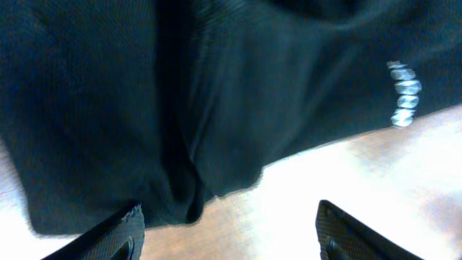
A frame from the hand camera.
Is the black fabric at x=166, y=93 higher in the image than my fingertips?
Yes.
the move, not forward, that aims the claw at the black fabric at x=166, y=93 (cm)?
3.0 centimetres left and 3.9 centimetres up, then it's aligned.
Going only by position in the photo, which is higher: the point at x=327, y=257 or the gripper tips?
In the photo, the gripper tips appear higher than the point at x=327, y=257.
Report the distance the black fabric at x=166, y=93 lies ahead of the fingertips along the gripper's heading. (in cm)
Estimated 3.7 centimetres.
